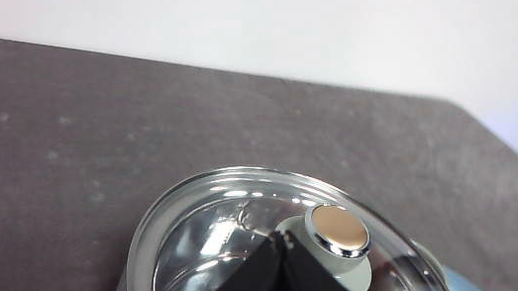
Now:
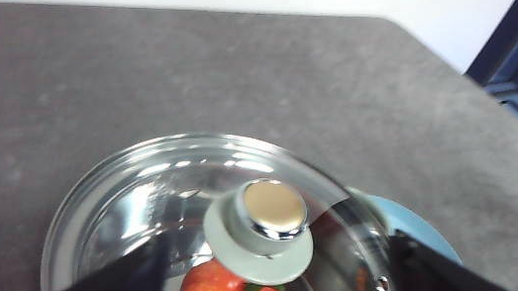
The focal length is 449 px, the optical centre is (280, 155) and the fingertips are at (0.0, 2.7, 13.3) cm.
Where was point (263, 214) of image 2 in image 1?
[329, 232]
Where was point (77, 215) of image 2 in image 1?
[163, 222]
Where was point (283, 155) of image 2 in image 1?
[346, 199]
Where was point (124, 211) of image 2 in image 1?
[201, 229]
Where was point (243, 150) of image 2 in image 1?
[309, 190]
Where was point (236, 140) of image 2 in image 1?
[304, 179]
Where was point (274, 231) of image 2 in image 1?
[338, 247]
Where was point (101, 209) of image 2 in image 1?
[183, 218]
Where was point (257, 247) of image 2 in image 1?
[322, 263]
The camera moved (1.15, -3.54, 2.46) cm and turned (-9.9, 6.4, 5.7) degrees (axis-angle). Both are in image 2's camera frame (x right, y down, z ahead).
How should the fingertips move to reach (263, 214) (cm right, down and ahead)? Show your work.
In image 1: (329, 232)
Lens distortion: small
Corrected for the turn = (329, 232) rotated by (9.9, -6.4, -5.7) degrees = (282, 151)
Parallax in y = 151 - 214 = -63 px
Pixels from centre = 151 - 155 = -4 px
Depth = (focal length · move down - pixels from centre · move ahead) / parallax = (449 · (-3.54) - (-4) · 2.46) / (-63) = (-1589.46 - (-9.84)) / (-63) = -1579.62 / (-63) = 25.1 cm
Right of the camera = (x - centre x) · depth / focal length = (263 - 280) · 25.1 / 449 = -1.0 cm
Down from the camera = (y - centre y) · depth / focal length = (214 - 155) · 25.1 / 449 = 3.3 cm
From the fingertips = (right, down, depth) - fingertips = (-1.0, 3.3, 25.1) - (0.0, 2.7, 13.3) = (-1.0, 0.6, 11.8) cm
Would the fingertips close on that exact spot? no
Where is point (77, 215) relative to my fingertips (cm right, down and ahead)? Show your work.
In image 1: (163, 222)
Lens distortion: small
Corrected for the turn = (163, 222) rotated by (9.9, -6.4, -5.7) degrees = (113, 159)
Parallax in y = 159 - 215 = -56 px
Pixels from centre = 159 - 155 = 4 px
Depth = (focal length · move down - pixels from centre · move ahead) / parallax = (449 · (-3.54) - 4 · 2.46) / (-56) = (-1589.46 - 9.84) / (-56) = -1599.3 / (-56) = 28.6 cm
Right of the camera = (x - centre x) · depth / focal length = (77 - 280) · 28.6 / 449 = -12.9 cm
Down from the camera = (y - centre y) · depth / focal length = (215 - 155) · 28.6 / 449 = 3.8 cm
From the fingertips = (right, down, depth) - fingertips = (-12.9, 3.8, 28.6) - (0.0, 2.7, 13.3) = (-12.9, 1.1, 15.3) cm
Would the fingertips close on that exact spot? no
